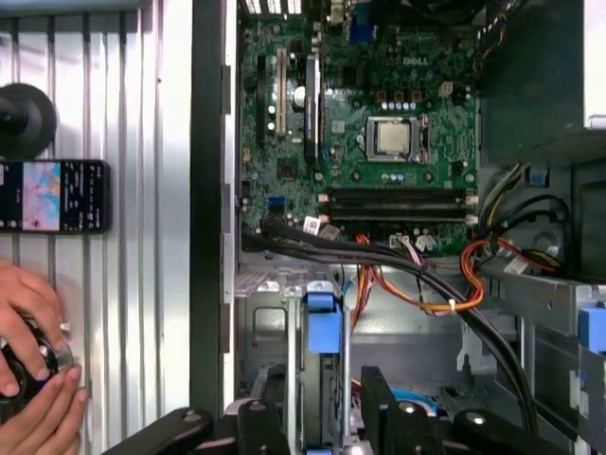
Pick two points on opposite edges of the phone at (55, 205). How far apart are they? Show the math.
Actual span ≈ 7.7 cm
Opposite edges: (55, 160), (55, 232)
Apparent span = 232 - 160 = 72 px
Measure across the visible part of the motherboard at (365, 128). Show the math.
Actual span ≈ 24.4 cm
Opposite edges: (241, 125), (475, 131)
Apparent span = √((475 - 241)² + (131 - 125)²) = 234 px
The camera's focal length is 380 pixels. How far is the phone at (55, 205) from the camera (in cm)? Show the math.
Depth = focal length × actual span / apparent span = 380 × 7.7 / 72 = 40.6 cm
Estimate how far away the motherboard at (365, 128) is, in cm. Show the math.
Depth = focal length × actual span / apparent span = 380 × 24.4 / 234 = 39.6 cm
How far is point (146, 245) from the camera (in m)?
0.408
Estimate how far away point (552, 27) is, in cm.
27.9
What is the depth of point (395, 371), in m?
0.403
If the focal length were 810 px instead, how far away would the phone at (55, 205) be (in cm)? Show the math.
Depth = focal length × actual span / apparent span = 810 × 7.7 / 72 = 86.6 cm
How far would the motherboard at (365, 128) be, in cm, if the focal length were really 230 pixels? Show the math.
Depth = focal length × actual span / apparent span = 230 × 24.4 / 234 = 24.0 cm
